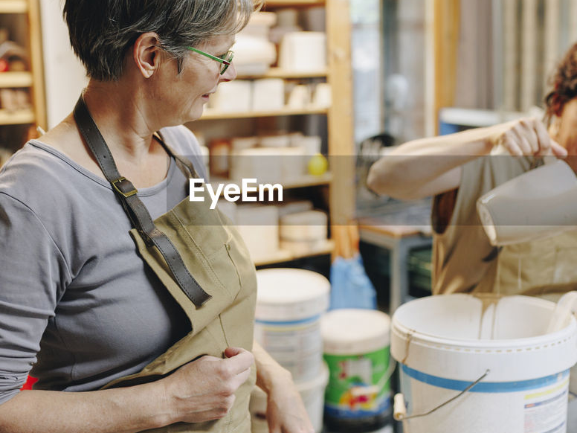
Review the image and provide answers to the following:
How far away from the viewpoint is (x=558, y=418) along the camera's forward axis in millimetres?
1105

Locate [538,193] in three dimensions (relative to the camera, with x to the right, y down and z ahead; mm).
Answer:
(398, -36, 1189)

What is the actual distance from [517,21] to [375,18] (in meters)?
0.86

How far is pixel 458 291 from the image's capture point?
143cm

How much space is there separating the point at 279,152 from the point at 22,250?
7.92 ft

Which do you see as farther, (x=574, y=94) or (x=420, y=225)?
(x=420, y=225)

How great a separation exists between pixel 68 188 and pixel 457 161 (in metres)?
0.69

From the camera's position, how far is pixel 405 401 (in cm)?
119

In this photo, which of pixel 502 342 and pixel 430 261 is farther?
pixel 430 261

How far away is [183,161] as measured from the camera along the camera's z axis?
116 cm

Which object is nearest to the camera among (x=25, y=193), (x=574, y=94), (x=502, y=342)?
(x=25, y=193)

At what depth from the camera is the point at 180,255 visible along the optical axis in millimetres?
987

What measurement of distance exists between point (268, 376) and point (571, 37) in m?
3.28

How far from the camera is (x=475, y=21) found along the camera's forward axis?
3.90 m

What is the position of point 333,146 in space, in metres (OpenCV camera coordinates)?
(0.20, -0.30, 3.30)

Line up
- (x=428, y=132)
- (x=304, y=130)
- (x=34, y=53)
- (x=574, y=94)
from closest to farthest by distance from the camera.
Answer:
1. (x=574, y=94)
2. (x=34, y=53)
3. (x=304, y=130)
4. (x=428, y=132)

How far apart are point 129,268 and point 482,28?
3.40 metres

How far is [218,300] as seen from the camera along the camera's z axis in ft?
3.35

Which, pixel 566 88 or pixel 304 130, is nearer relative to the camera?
pixel 566 88

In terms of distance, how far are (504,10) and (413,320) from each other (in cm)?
335

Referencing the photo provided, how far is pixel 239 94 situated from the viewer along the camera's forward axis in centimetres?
305

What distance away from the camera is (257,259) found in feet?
10.3

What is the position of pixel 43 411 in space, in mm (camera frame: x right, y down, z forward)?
(-284, 226, 894)
